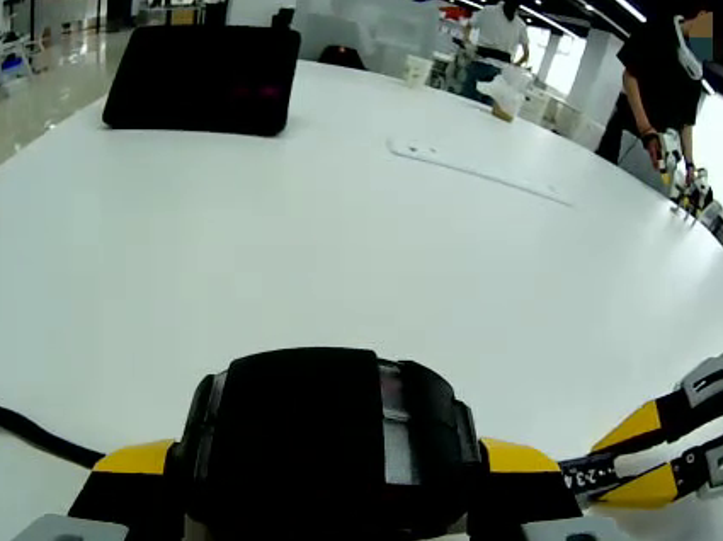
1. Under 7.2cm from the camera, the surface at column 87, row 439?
no
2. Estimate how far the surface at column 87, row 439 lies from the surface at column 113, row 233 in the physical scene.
15.3cm
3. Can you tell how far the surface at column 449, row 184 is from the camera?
39.7cm
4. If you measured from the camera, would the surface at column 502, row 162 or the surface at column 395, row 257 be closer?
the surface at column 395, row 257
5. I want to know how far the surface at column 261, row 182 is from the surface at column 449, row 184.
21.3cm
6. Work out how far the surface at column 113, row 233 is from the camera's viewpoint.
21.1cm
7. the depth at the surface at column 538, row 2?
452.4cm
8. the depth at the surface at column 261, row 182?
30.2cm
